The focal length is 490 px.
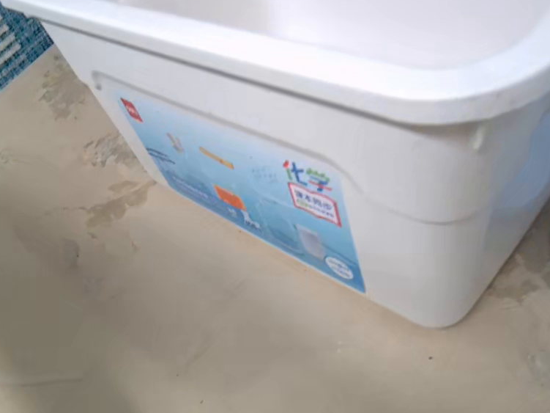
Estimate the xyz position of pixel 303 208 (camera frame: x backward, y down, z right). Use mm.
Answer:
(-261, 2, 13)

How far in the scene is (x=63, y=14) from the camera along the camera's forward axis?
0.833ft

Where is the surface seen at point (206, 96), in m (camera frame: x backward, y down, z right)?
(-0.241, -0.047, -0.033)

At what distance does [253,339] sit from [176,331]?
5.5 cm

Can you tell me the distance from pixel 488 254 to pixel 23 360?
31.1cm

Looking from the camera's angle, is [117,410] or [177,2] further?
[177,2]

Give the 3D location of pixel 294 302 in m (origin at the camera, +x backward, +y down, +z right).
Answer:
(-0.317, 0.059, 0.011)

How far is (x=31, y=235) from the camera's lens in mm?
427

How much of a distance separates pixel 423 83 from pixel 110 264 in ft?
0.974

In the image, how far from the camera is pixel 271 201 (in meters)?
0.280

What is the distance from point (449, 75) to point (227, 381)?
0.210 m

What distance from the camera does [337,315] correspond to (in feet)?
0.996

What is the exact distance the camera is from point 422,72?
14.9cm

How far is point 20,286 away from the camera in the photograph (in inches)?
15.27

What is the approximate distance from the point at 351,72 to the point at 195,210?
254 mm

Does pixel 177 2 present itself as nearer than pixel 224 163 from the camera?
No

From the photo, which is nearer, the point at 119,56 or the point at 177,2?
the point at 119,56

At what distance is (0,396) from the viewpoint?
1.054ft

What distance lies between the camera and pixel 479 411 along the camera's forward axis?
251mm

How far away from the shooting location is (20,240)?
0.425 m

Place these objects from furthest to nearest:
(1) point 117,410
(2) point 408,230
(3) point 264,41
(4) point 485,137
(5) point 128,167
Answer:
(5) point 128,167 → (1) point 117,410 → (2) point 408,230 → (3) point 264,41 → (4) point 485,137

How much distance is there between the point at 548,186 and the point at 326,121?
0.500 ft

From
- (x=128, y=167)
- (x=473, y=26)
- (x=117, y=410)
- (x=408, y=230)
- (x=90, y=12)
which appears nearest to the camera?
(x=408, y=230)
